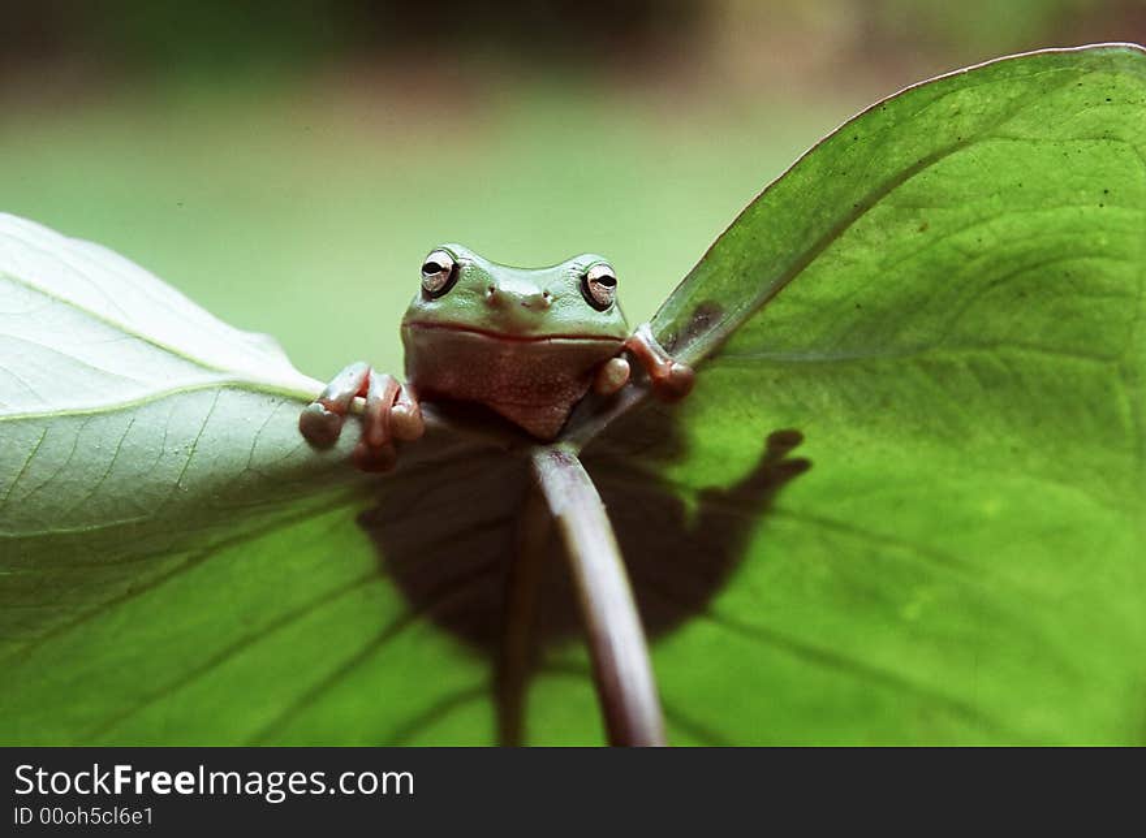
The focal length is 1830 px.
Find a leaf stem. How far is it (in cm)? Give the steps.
Position in the image: (602, 601)
Edge pixels: (558, 448), (646, 744)
Size in the image = sqrt((646 - 558)^2 + (744 - 448)^2) = 309 px
Actual size: about 3.6 cm
Distance from the camera = focal length * actual size / size in the image = 1830 * 3.6 / 309 = 21.3 cm
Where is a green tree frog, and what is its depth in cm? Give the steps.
Position in the image: (498, 350)
Edge pixels: (302, 413), (646, 327)
Size in the image = sqrt((646 - 302)^2 + (413 - 327)^2) = 355 px
Actual size: about 4.8 cm
Distance from the camera = focal length * actual size / size in the image = 1830 * 4.8 / 355 = 24.7 cm
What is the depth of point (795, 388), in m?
0.255
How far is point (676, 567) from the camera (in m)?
0.277
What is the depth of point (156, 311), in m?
0.261
